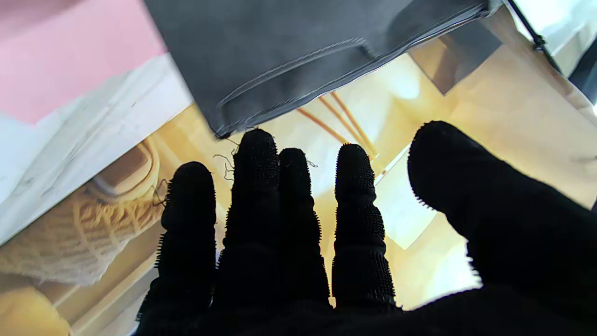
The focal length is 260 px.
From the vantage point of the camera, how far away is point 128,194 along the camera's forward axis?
1.559 ft

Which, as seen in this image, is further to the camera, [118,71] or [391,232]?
[391,232]

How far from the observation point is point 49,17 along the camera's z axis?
184 millimetres

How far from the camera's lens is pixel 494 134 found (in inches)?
29.24

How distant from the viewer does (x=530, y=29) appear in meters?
0.88

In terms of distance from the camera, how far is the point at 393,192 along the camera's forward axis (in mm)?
606

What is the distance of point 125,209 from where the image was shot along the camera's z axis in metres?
0.47

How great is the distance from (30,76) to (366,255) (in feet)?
0.98

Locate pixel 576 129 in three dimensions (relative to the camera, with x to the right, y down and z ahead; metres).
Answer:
(0.950, -0.129, 0.847)

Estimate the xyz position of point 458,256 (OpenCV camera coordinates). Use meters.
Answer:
(0.390, 0.215, 0.613)

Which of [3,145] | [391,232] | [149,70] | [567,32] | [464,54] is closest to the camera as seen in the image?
[3,145]

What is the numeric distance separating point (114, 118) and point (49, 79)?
0.462 feet

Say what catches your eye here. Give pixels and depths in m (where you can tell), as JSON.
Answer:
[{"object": "pink sheet", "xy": [70, 61], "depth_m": 0.229}, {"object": "pouch", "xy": [288, 51]}]

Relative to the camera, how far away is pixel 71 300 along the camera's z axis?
420 millimetres

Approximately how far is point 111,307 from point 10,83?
389 millimetres

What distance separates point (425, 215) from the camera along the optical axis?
24.19 inches

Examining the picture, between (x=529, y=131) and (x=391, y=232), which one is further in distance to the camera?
(x=529, y=131)

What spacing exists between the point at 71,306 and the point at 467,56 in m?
1.12
